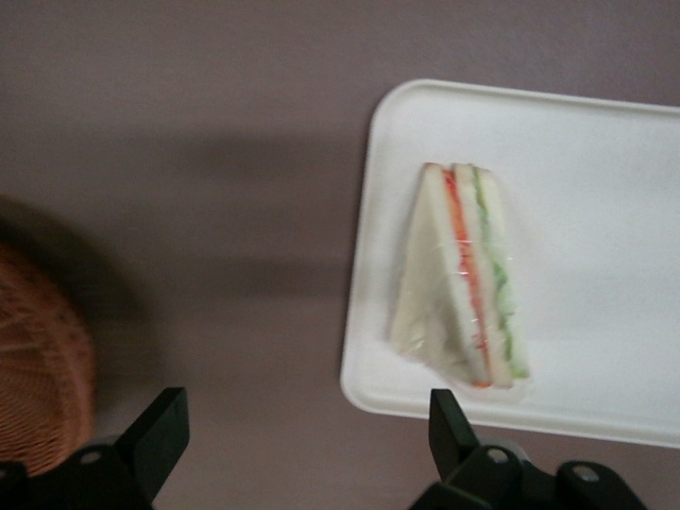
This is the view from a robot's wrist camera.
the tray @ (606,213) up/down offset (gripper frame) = 6.3 cm up
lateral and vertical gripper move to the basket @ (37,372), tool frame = 25.5 cm to the left / 7.8 cm down
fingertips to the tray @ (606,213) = 26.2 cm
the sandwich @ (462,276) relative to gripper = 8.6 cm to the right / 2.7 cm up / 9.3 cm forward
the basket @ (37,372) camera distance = 36.0 cm
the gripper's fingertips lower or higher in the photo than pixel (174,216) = lower
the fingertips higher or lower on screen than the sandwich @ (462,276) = lower
